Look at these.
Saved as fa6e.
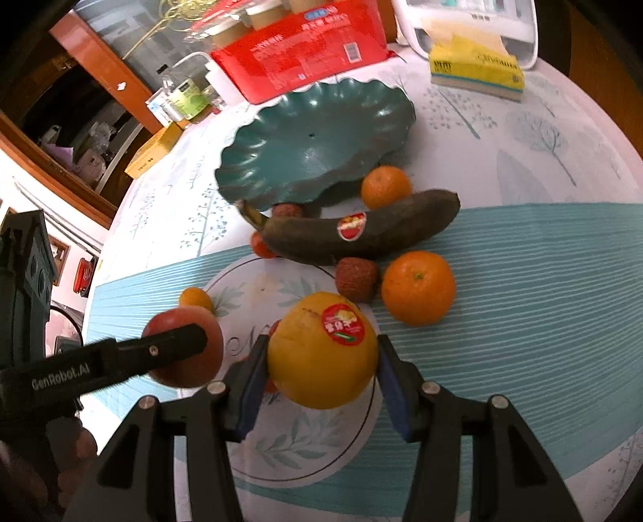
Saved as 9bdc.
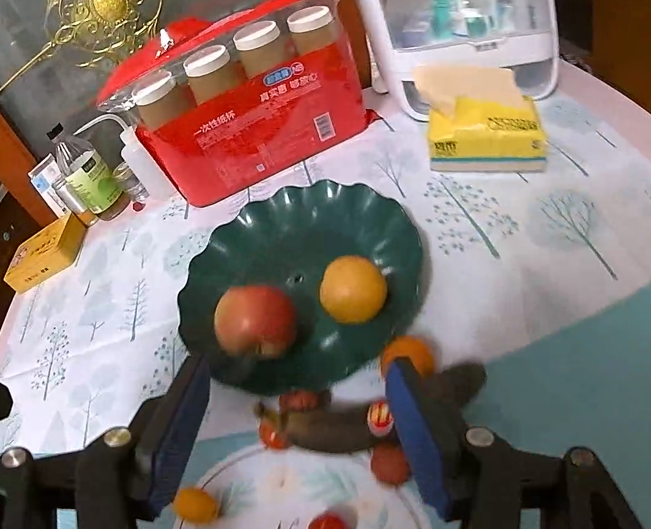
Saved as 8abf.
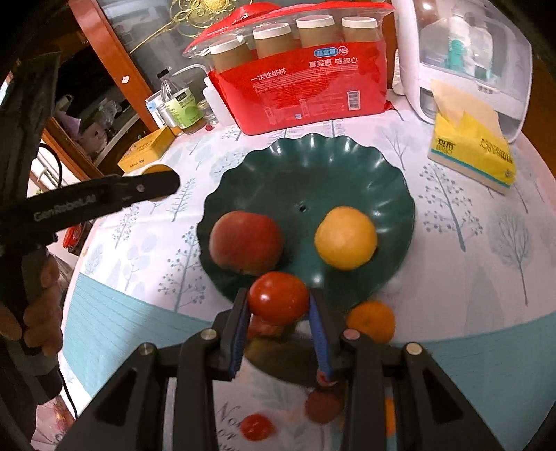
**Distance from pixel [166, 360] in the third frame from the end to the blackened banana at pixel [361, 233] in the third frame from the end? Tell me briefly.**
Somewhere around 13.9 cm.

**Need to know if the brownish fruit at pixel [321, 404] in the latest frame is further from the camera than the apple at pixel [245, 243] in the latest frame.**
no

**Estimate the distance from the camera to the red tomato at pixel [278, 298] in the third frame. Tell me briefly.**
Estimated at 10.3 cm.

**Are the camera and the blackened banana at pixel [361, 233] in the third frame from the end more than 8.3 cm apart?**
yes

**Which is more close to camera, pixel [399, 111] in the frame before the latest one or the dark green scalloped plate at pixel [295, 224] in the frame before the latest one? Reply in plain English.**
Going with the dark green scalloped plate at pixel [295, 224] in the frame before the latest one.

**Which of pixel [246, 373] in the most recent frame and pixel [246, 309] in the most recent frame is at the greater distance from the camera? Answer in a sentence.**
Pixel [246, 373] in the most recent frame lies farther out.

